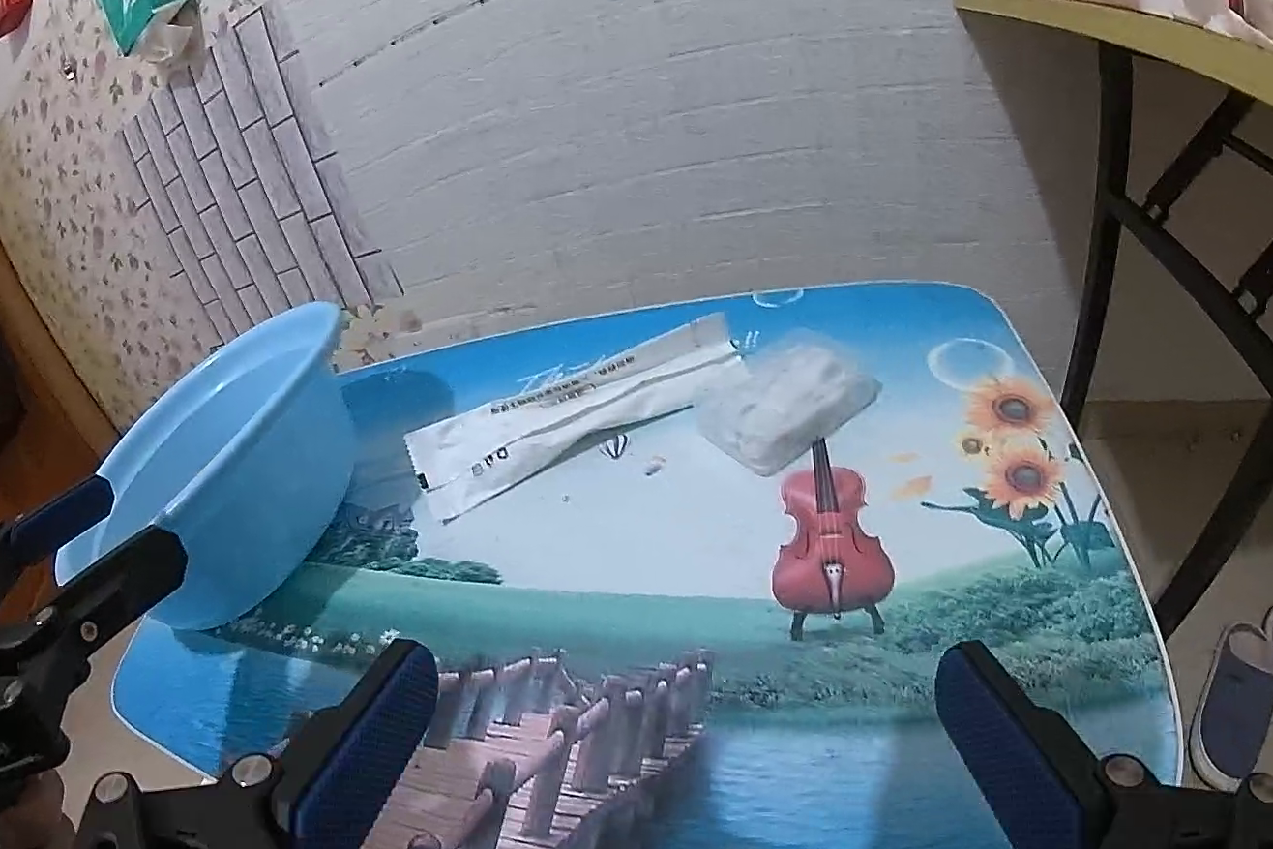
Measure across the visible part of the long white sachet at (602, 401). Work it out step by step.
Actual size ≈ 18.4 cm
Edges: (422, 480), (733, 345)
Size in the image = √((733 − 422)² + (480 − 345)²) = 339 px
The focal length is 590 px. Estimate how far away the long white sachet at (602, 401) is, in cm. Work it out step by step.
Distance = focal length × actual size / size in the image = 590 × 18.4 / 339 = 32.0 cm
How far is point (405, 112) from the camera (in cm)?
67.2
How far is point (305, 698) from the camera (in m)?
0.22
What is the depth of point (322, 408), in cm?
28.1
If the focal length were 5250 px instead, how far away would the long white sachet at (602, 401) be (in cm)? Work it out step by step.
Distance = focal length × actual size / size in the image = 5250 × 18.4 / 339 = 285.0 cm
